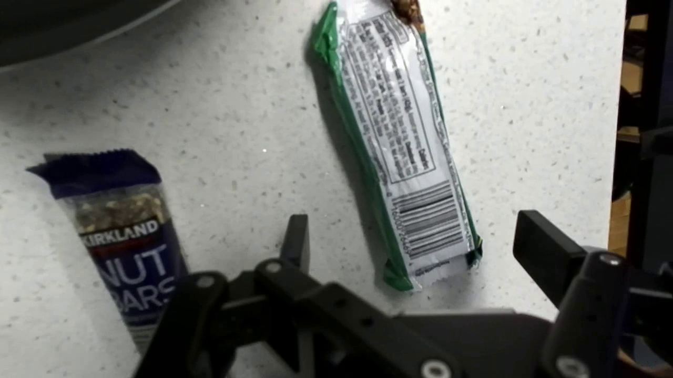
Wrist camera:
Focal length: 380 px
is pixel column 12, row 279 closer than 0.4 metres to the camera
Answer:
Yes
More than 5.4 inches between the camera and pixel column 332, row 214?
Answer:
Yes
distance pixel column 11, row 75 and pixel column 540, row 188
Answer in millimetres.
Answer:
236
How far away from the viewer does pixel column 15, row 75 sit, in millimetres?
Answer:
147
